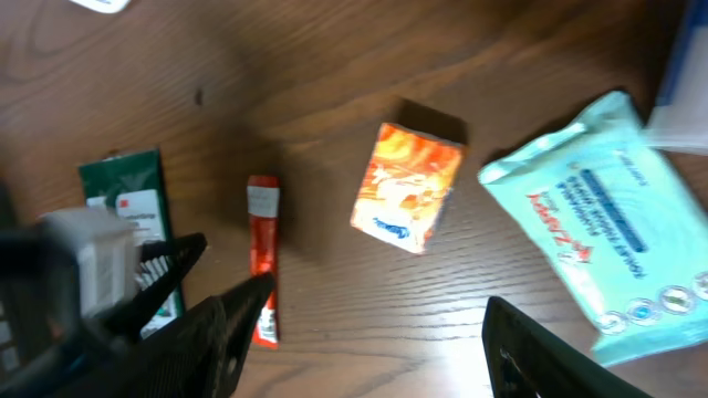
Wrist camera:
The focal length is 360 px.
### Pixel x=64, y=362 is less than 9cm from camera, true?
No.

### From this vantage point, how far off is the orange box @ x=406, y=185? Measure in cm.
22.3cm or so.

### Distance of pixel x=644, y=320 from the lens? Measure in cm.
Roughly 18.3cm from the viewpoint.

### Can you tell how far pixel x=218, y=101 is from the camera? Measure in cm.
The camera is 32.2cm from pixel x=218, y=101.

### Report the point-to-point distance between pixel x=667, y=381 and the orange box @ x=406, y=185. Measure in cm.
~18.5cm

